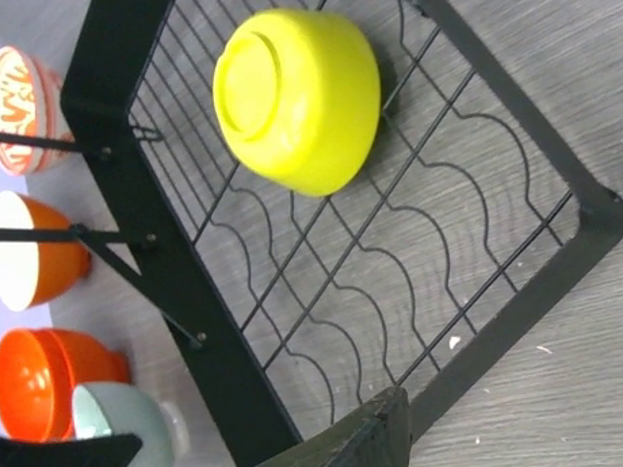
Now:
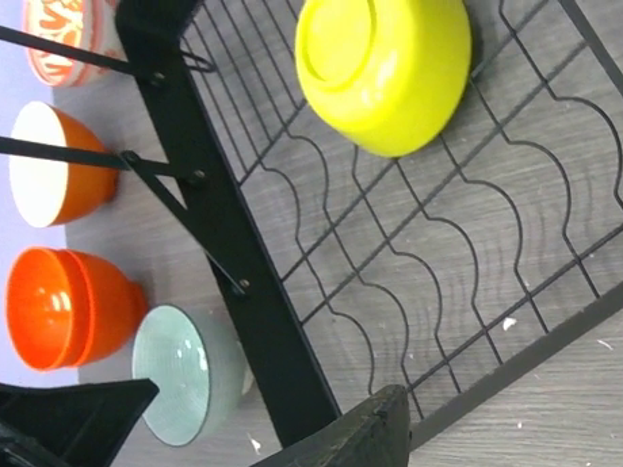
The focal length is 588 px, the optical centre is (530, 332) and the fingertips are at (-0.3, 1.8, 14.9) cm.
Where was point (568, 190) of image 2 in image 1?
[484, 205]
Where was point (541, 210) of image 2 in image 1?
[469, 227]
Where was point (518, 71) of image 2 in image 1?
[429, 97]
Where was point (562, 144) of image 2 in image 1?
[479, 160]
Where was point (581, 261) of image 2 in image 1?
[505, 271]
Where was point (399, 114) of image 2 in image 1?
[317, 153]
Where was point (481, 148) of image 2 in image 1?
[401, 175]
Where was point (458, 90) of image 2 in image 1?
[373, 123]
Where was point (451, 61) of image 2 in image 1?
[360, 97]
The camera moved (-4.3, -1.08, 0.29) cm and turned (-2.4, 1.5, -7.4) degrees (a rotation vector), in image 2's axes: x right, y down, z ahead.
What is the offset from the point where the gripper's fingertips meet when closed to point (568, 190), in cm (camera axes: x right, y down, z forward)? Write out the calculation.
Match in image 1: (484, 205)
Lens distortion: small
With the camera's turn undone = (484, 205) rotated by (2.4, -1.5, 7.4) degrees = (487, 173)
Disparity in x = 487 - 568 = -81 px
Pixels from centre = 487 - 530 = -43 px
Depth = (focal length * move right - pixels from centre * move ahead) / disparity = (588 * (-4.3) - (-43) * 0.29) / (-81) = (-2528.4 - (-12.47)) / (-81) = -2515.93 / (-81) = 31.1 cm
Right of the camera = (x - centre x) * depth / focal length = (568 - 530) * 31.1 / 588 = 2.0 cm
Down from the camera = (y - centre y) * depth / focal length = (190 - 332) * 31.1 / 588 = -7.5 cm
Offset = (right, down, depth) - fingertips = (2.0, -7.5, 31.1) - (-0.3, 1.8, 14.9) = (2.3, -9.3, 16.2) cm
Would the fingertips close on that exact spot? no
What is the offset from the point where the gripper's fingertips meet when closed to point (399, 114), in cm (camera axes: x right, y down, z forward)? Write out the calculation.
Match in image 1: (317, 153)
Lens distortion: small
With the camera's turn undone = (317, 153) rotated by (2.4, -1.5, 7.4) degrees = (323, 96)
Disparity in x = 323 - 399 = -76 px
Pixels from centre = 323 - 530 = -207 px
Depth = (focal length * move right - pixels from centre * move ahead) / disparity = (588 * (-4.3) - (-207) * 0.29) / (-76) = (-2528.4 - (-60.03)) / (-76) = -2468.37 / (-76) = 32.5 cm
Right of the camera = (x - centre x) * depth / focal length = (399 - 530) * 32.5 / 588 = -7.2 cm
Down from the camera = (y - centre y) * depth / focal length = (114 - 332) * 32.5 / 588 = -12.0 cm
Offset = (right, down, depth) - fingertips = (-7.2, -12.0, 32.5) - (-0.3, 1.8, 14.9) = (-6.9, -13.8, 17.6) cm
Would the fingertips close on that exact spot? no
